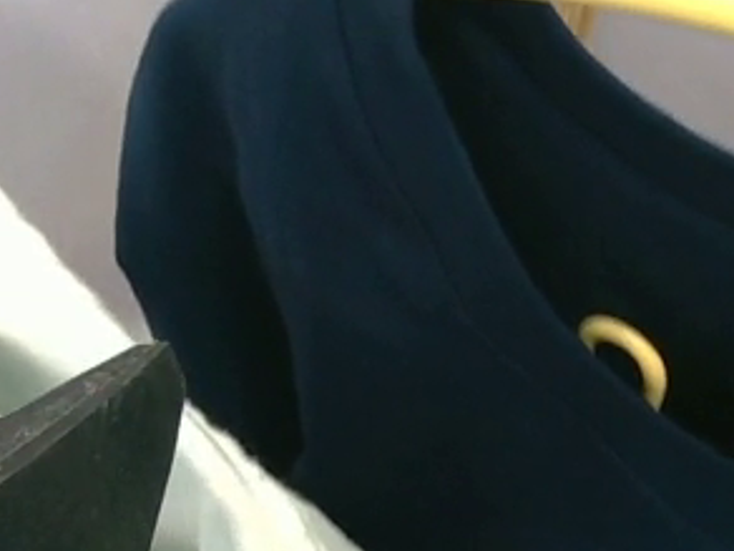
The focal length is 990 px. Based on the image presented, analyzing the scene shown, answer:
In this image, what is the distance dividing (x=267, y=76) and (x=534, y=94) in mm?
58

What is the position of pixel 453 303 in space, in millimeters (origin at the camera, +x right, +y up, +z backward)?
(19, -6, -210)

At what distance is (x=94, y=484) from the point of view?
12.1 cm

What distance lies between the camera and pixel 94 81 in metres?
0.61

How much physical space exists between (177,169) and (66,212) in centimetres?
43.5

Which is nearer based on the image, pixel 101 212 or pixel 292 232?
pixel 292 232

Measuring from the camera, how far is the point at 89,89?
2.020 ft

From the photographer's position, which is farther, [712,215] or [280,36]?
[280,36]

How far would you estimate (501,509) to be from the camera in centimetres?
23.8

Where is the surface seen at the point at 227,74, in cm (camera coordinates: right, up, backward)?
(-3.1, 4.5, -22.4)

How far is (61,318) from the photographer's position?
0.20 m

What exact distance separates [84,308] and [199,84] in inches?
2.53

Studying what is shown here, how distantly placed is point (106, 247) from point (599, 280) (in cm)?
55.3

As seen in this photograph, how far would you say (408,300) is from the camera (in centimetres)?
21.7

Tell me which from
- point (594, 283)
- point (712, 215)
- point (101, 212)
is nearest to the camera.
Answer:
point (712, 215)

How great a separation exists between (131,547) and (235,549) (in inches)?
2.52

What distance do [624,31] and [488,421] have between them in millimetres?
647

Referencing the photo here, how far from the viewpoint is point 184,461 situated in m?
0.19

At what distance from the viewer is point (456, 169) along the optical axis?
0.19 meters

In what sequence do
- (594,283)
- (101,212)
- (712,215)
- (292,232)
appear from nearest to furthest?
(712,215) < (594,283) < (292,232) < (101,212)

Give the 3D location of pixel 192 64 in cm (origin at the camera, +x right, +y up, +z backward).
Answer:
(-4.1, 5.0, -23.7)

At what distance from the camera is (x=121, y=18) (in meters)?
0.60
